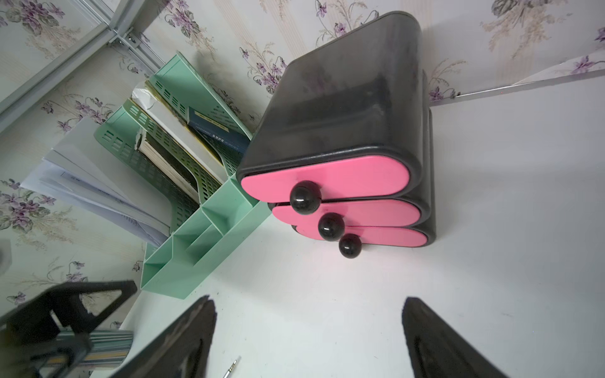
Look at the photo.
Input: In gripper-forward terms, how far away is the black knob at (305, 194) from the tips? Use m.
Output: 0.109 m.
